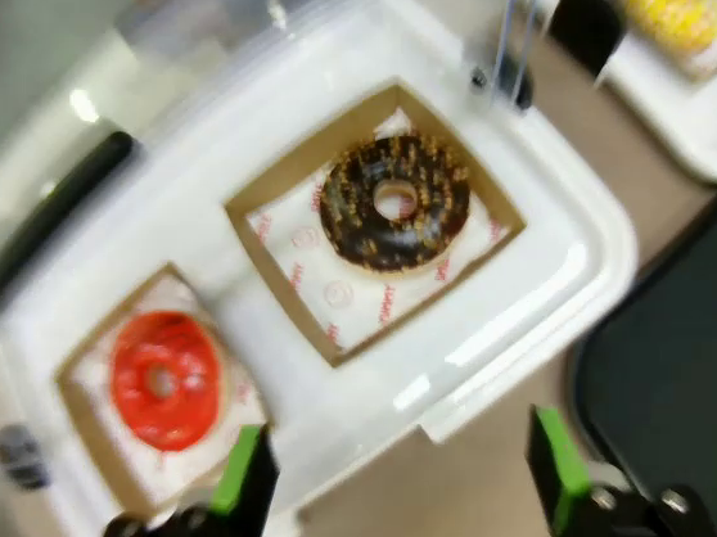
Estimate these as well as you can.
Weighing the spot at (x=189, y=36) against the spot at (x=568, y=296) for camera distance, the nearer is the spot at (x=568, y=296).
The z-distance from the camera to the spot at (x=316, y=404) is 288 millimeters.
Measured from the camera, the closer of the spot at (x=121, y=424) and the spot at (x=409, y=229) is the spot at (x=409, y=229).
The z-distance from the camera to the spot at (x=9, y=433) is 276 millimeters.
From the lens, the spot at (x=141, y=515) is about 275 millimeters away.
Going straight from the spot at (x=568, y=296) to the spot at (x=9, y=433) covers 422 millimeters.
